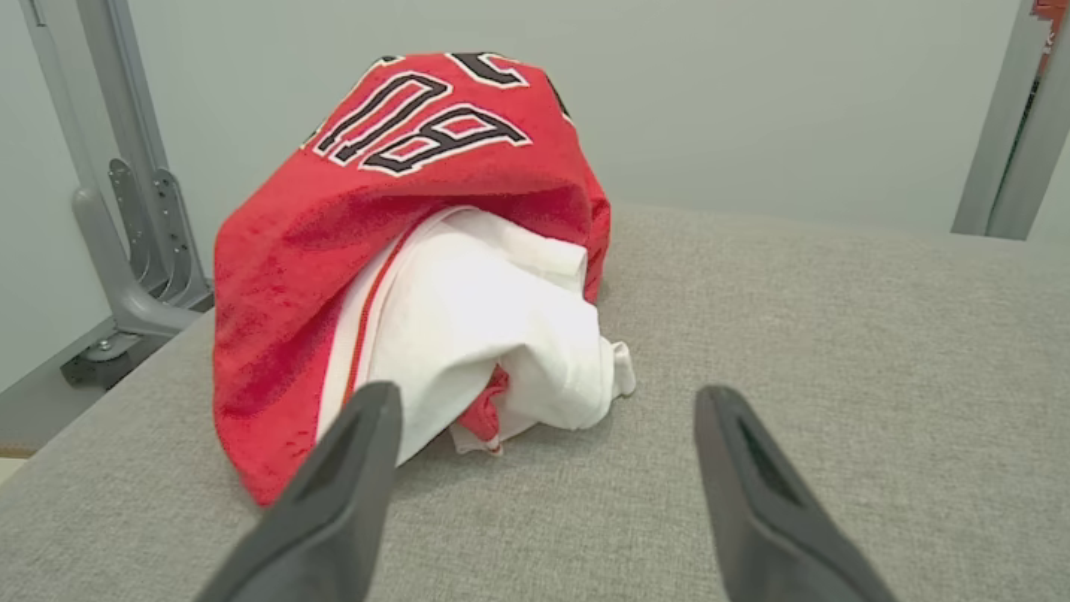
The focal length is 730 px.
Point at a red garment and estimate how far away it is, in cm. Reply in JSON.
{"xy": [448, 132], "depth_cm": 29.2}
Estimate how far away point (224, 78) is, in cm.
86.9
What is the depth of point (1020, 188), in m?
0.71
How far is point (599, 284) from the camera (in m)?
0.39
